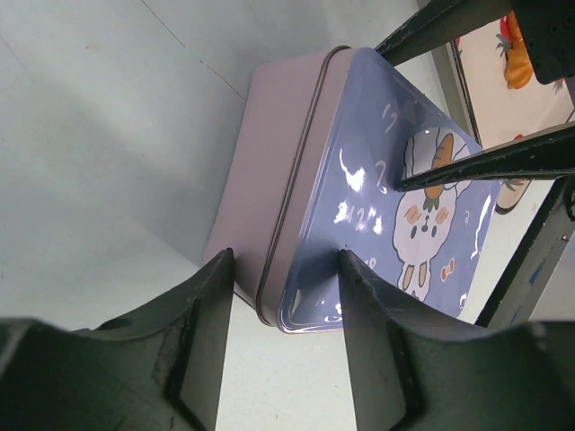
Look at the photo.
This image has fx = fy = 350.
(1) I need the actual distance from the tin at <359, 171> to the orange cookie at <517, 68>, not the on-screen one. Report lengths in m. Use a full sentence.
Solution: In the real scene, the tin at <359, 171> and the orange cookie at <517, 68> are separated by 0.273 m, point to point.
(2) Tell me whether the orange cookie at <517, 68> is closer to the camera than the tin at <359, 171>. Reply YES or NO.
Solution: NO
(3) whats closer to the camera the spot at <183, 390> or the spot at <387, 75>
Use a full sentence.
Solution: Weighing the spot at <183, 390> against the spot at <387, 75> for camera distance, the nearer is the spot at <183, 390>.
